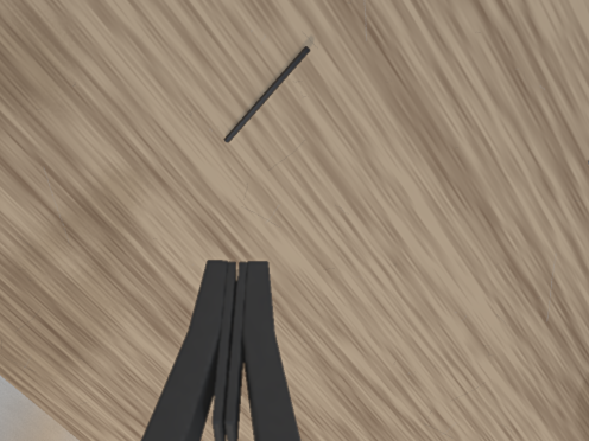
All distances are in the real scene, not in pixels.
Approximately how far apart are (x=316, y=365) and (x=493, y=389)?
0.348ft

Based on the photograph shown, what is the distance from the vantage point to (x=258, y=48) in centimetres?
26.4

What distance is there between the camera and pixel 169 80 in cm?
27.3

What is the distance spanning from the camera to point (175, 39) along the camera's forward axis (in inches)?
10.37

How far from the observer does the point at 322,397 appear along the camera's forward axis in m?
0.37

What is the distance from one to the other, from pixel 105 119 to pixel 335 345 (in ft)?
0.59

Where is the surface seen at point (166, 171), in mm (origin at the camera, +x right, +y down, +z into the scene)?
(-63, -25, 296)

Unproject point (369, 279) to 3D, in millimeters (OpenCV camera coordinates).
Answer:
(40, 32, 324)

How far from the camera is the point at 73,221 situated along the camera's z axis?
0.31 m

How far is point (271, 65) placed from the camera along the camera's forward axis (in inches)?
10.55

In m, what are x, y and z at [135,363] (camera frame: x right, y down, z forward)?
(-0.096, 0.087, 0.362)

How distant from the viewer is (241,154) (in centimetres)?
29.0

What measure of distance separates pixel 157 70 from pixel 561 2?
0.576 ft

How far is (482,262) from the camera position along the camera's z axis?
0.32m

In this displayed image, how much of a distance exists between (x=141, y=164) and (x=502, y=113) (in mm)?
173

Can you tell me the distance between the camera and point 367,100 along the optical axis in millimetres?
275
